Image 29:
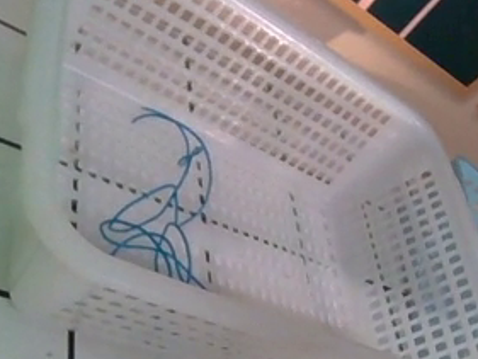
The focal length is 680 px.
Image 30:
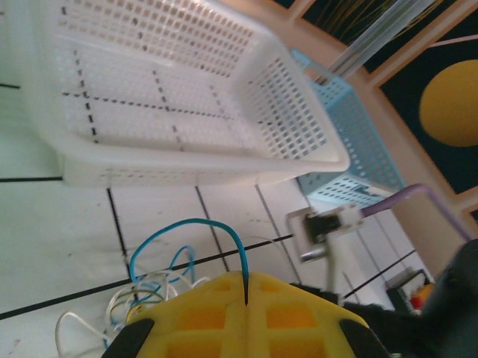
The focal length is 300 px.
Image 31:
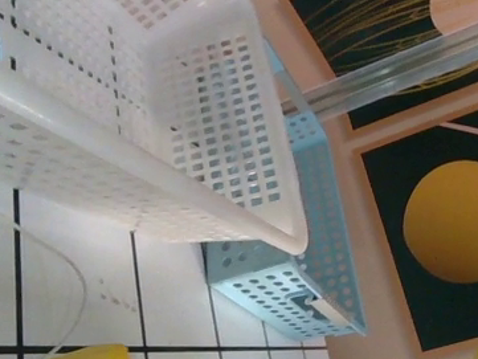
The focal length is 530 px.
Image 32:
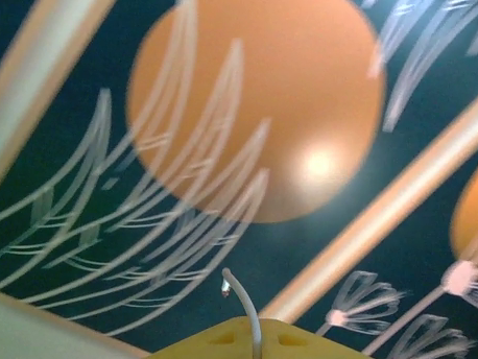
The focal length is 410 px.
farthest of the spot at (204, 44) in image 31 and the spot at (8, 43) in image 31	The spot at (204, 44) in image 31
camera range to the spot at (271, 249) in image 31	425 millimeters
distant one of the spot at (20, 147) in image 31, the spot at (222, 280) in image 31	The spot at (222, 280) in image 31
